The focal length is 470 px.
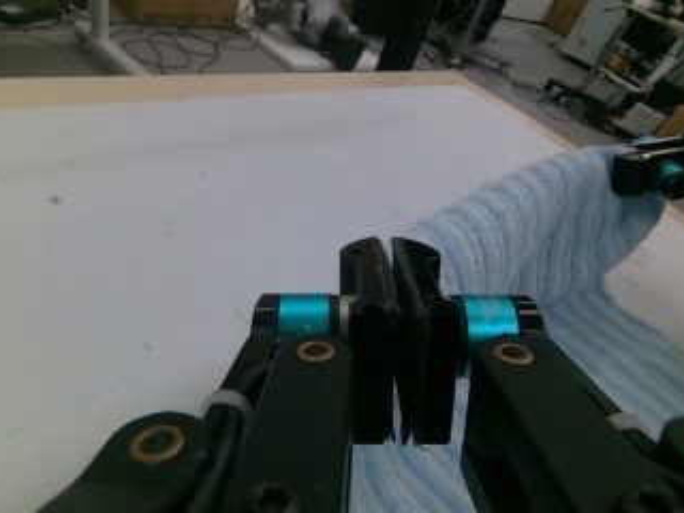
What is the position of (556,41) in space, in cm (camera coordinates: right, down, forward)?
(195.6, -195.9, 420.6)

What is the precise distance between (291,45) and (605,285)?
2208 mm

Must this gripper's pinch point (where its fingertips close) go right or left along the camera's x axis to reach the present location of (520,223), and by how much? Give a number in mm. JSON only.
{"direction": "right", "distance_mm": 73}

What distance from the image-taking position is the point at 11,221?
0.704ft

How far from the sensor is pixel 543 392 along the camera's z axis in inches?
2.44

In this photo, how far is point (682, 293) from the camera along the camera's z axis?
364 mm

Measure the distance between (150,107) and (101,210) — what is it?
0.396ft

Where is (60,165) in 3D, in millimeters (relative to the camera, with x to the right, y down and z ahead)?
(-155, -50, 254)

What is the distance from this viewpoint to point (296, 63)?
2.086 meters

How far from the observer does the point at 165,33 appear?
201.6 cm

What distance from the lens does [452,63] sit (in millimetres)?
2938

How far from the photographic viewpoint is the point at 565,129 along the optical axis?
107.07 inches

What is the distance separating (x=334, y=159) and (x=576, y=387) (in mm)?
306

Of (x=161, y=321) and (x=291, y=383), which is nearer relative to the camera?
(x=291, y=383)

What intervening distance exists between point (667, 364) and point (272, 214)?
25.3 cm

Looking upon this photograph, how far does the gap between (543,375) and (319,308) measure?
38mm

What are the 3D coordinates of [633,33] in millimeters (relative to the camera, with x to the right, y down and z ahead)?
(2142, -1642, 3386)

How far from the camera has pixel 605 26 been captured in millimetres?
3655

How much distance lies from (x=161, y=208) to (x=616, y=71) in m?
4.079

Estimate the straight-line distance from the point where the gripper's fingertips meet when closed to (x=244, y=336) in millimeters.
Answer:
111

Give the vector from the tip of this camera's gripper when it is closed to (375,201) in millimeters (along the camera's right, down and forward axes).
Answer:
(14, -46, 211)

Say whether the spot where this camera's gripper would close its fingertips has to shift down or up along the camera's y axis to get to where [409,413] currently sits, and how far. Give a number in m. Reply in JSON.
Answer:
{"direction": "down", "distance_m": 0.021}

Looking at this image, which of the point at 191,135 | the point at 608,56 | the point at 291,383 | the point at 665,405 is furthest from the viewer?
the point at 608,56

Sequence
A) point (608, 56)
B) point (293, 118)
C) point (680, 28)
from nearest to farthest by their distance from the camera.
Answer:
point (293, 118)
point (680, 28)
point (608, 56)

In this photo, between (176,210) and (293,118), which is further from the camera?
(293,118)

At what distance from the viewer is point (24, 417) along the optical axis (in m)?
0.155

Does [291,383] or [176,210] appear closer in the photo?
[291,383]
